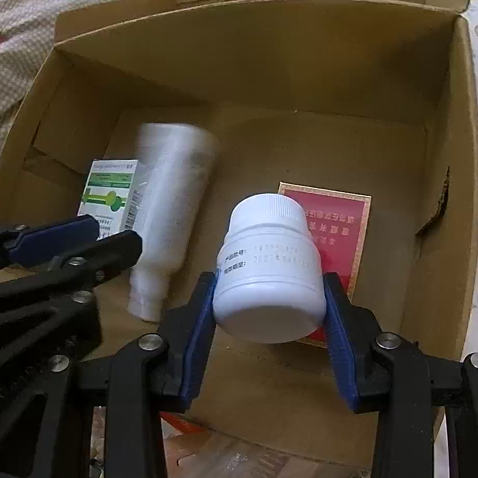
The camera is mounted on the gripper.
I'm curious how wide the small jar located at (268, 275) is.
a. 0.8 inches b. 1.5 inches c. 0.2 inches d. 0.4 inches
b
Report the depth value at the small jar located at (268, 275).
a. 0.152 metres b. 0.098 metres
b
